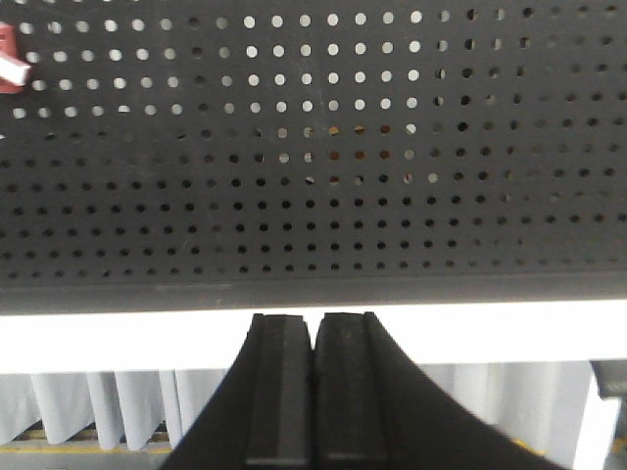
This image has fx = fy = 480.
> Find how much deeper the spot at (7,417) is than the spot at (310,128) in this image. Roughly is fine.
About 1.00 m
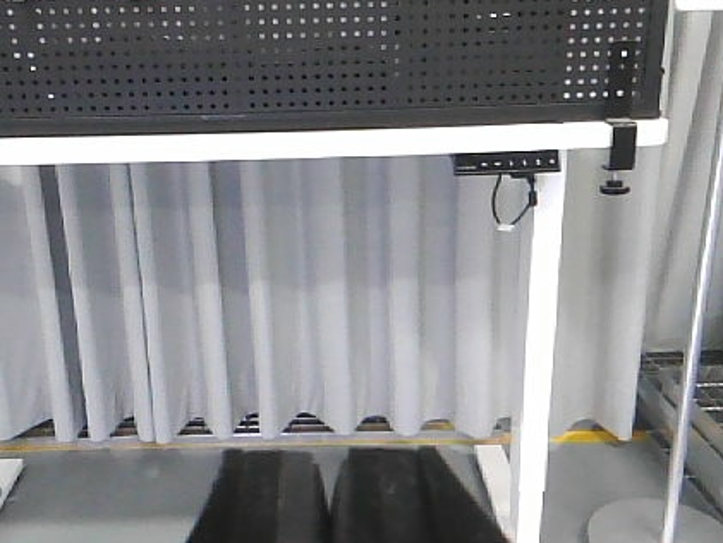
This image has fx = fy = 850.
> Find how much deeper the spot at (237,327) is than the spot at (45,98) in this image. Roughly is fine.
About 0.88 m
